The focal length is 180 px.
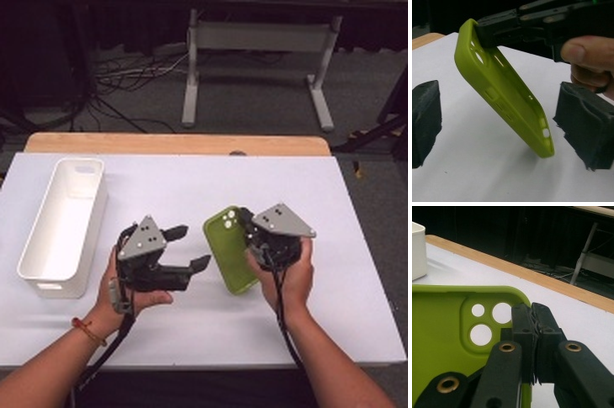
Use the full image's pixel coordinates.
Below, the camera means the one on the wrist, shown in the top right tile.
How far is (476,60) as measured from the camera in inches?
4.84

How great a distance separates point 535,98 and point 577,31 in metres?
0.111

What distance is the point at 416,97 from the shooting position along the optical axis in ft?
0.262

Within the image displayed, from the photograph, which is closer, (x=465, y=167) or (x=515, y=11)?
(x=515, y=11)

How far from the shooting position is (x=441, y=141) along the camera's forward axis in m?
0.238

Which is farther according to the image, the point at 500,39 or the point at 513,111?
the point at 500,39

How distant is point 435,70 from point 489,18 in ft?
0.801

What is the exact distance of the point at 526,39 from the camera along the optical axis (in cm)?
16.2

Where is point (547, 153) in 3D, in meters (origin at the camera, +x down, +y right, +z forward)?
(0.054, 0.035, 0.192)

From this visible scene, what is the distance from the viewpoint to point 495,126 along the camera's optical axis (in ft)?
0.902

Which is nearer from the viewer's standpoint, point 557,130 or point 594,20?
point 594,20

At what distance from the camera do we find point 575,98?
96 millimetres

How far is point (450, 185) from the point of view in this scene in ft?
0.640

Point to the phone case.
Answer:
(499, 86)

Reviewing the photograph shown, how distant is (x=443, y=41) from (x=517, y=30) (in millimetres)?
399

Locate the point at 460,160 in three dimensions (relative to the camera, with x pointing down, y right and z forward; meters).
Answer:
(0.074, -0.066, 0.221)

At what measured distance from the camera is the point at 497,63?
7.52 inches

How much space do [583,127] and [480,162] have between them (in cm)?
16.4
